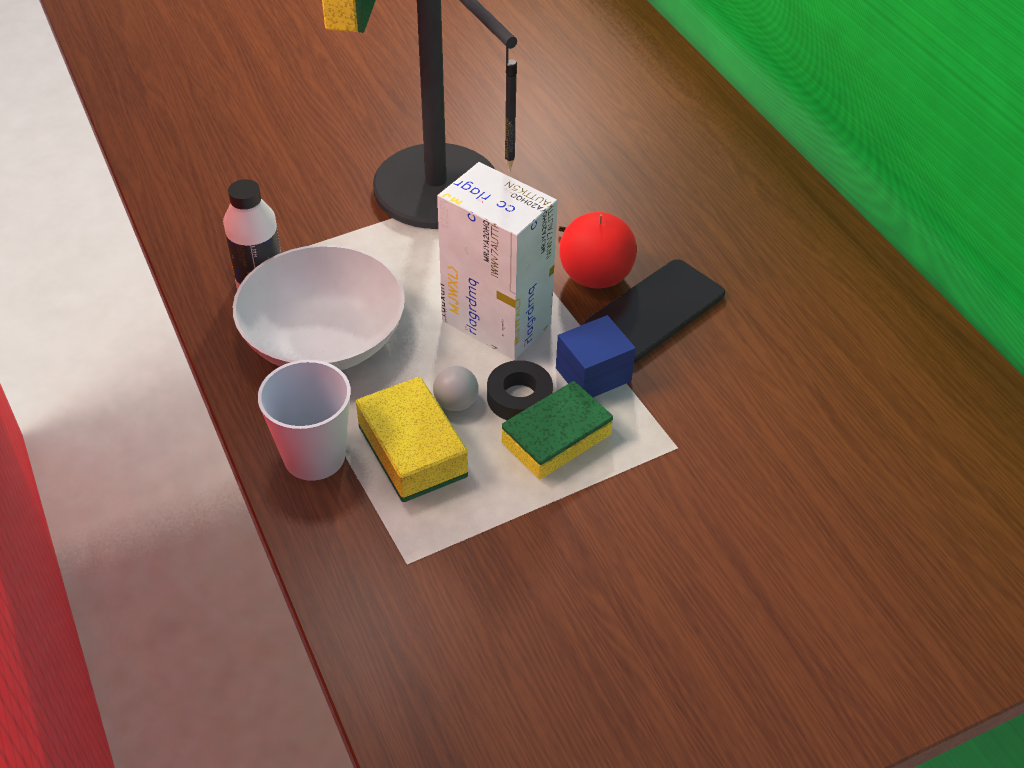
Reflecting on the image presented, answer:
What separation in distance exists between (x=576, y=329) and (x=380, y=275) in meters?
0.209

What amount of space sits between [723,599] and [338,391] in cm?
37.9

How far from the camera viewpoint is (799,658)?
40.02 inches

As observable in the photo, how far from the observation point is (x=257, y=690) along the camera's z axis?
2.013m

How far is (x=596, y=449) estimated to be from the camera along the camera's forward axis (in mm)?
1158

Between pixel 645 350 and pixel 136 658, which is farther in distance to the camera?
pixel 136 658

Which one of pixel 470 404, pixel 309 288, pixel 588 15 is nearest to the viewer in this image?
pixel 470 404

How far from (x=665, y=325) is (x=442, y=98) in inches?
13.11

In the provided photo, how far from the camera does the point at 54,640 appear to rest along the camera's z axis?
66.13 inches

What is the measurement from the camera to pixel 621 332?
1.195 metres

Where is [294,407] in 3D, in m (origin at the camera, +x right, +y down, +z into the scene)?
(-0.197, 0.021, 1.136)

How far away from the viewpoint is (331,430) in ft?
3.533

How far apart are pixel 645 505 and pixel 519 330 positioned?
21.5 centimetres

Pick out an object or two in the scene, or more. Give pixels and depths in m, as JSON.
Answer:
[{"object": "phone", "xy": [661, 305], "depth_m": 1.275}, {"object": "sponge", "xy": [412, 439], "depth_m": 1.114}]

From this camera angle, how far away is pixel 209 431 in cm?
237.1

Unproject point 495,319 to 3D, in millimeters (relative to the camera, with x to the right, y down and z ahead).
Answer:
(-16, -62, 1209)

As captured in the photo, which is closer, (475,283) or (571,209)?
(475,283)

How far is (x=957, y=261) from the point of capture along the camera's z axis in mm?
1328
